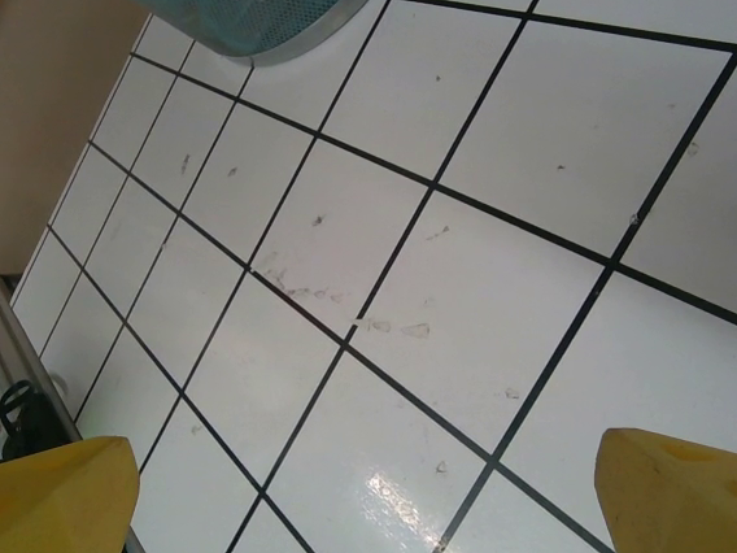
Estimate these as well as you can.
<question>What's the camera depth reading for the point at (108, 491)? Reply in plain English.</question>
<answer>The distance between the lens and the point at (108, 491) is 3.3 in.</answer>
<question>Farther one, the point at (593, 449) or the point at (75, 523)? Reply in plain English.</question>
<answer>As for the point at (593, 449) and the point at (75, 523), the farther away is the point at (593, 449).</answer>
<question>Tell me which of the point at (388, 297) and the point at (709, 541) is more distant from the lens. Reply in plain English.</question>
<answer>Comparing the point at (388, 297) with the point at (709, 541), the object at greater depth is the point at (388, 297).</answer>
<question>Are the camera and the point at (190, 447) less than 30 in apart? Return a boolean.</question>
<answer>True</answer>
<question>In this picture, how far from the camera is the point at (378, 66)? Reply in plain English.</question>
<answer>The distance between the camera and the point at (378, 66) comes out to 12.5 in.</answer>
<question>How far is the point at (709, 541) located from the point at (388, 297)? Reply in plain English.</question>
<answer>The direct distance between the point at (709, 541) and the point at (388, 297) works out to 8.4 in.</answer>
